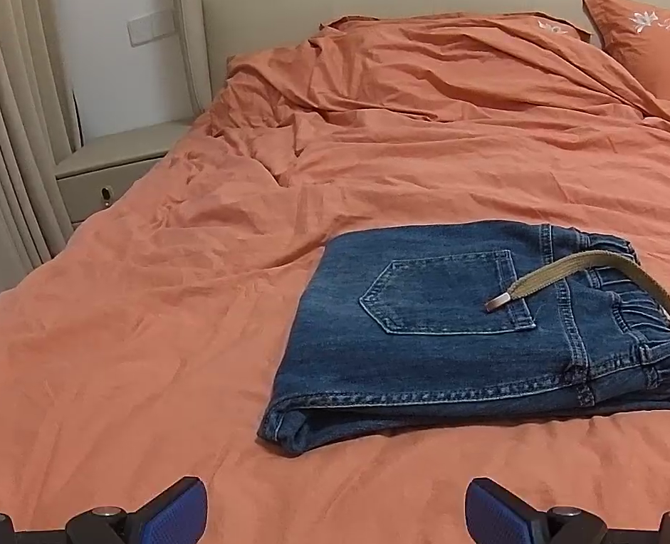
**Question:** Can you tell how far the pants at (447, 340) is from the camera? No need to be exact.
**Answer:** 16 inches

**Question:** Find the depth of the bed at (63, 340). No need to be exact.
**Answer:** 19 inches

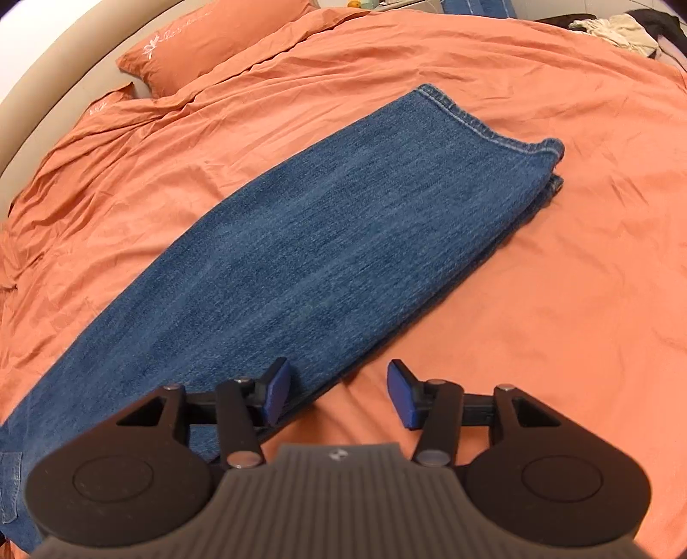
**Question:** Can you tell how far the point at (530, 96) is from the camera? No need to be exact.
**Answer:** 9 inches

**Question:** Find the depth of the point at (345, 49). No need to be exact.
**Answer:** 16 inches

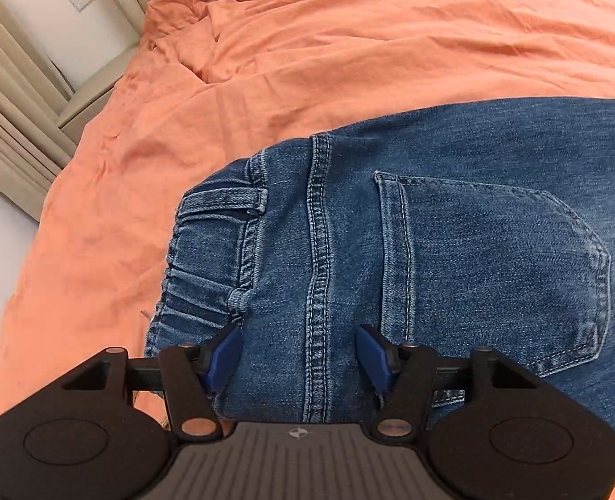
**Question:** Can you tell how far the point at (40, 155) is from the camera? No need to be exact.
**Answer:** 35 inches

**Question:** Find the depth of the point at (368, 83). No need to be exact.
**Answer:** 10 inches

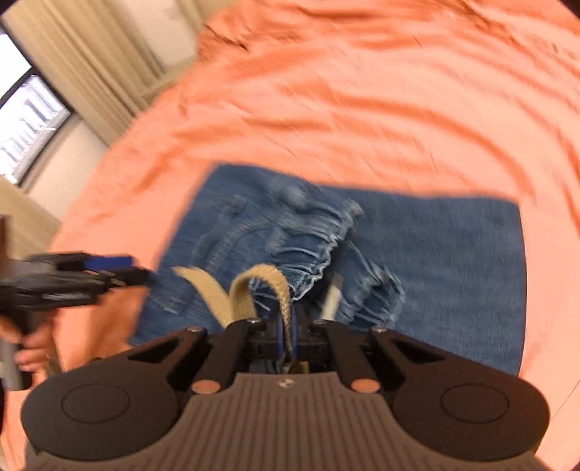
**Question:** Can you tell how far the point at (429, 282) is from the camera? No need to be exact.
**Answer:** 9 inches

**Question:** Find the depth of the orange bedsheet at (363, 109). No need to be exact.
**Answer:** 14 inches

